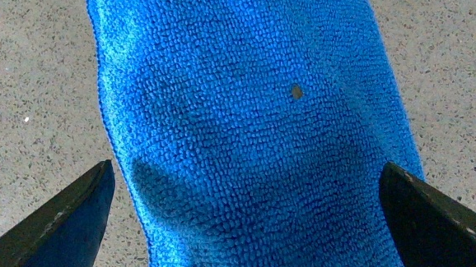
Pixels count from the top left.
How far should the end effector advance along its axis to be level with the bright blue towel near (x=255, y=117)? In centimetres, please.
0.8cm
